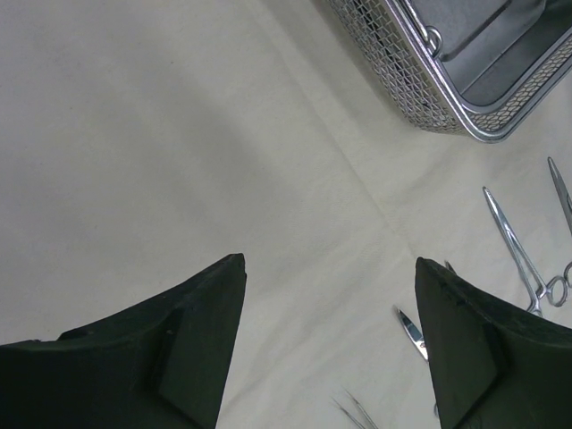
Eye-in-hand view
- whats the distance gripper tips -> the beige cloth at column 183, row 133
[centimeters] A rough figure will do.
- 13 cm
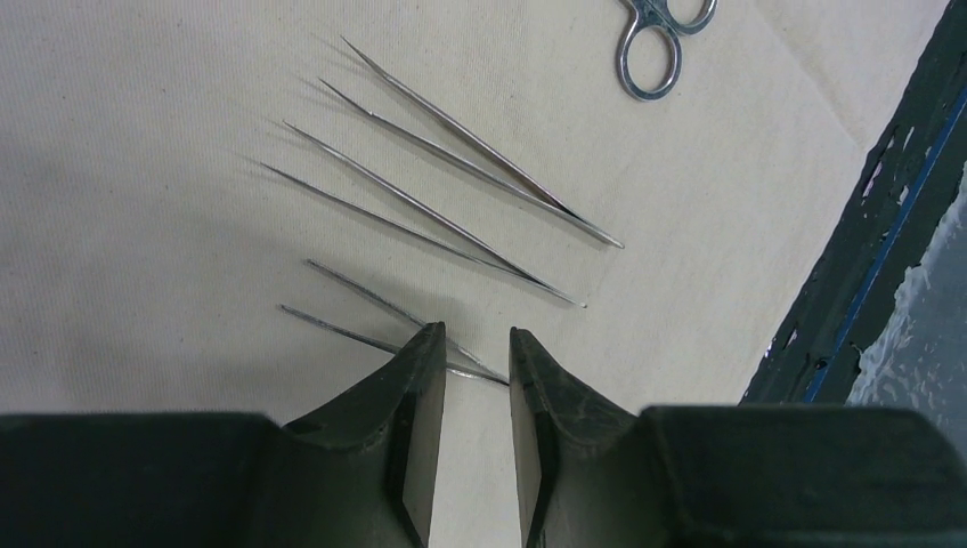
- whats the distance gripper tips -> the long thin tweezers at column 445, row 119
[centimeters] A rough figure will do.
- 6 cm
